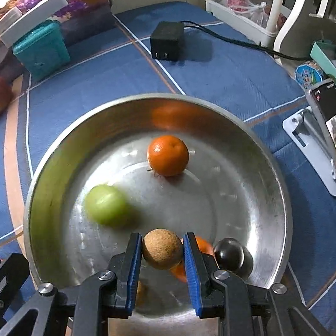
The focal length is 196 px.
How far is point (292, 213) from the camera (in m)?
0.165
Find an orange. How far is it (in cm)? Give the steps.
Position in the image: (168, 155)
Edge pixels: (168, 134), (168, 177)
Apparent size = 177 - 134 = 43 px
Actual size ≈ 3.6 cm
Distance from the camera = focal length × actual size / apparent size = 196 × 3.6 / 43 = 16.4 cm
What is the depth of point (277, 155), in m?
0.184
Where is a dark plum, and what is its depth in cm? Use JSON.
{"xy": [230, 253], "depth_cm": 14.1}
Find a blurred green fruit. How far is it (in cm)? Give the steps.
Position in the image: (107, 205)
Edge pixels: (103, 225), (111, 186)
Apparent size = √((111 - 103)² + (225 - 186)²) = 40 px
Actual size ≈ 3.2 cm
Distance from the camera = focal length × actual size / apparent size = 196 × 3.2 / 40 = 15.7 cm
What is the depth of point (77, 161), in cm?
18.4
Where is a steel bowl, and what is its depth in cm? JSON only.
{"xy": [273, 192], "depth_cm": 14.7}
